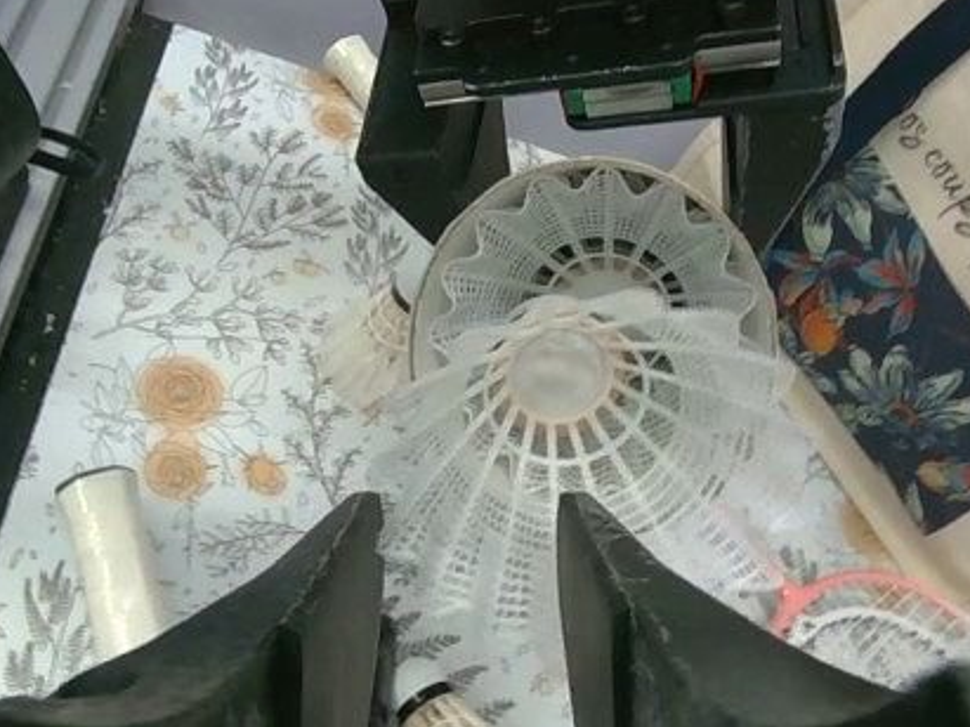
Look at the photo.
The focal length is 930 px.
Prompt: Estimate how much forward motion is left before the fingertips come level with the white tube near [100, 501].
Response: 11.0 cm more.

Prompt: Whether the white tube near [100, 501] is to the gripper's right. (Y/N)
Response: N

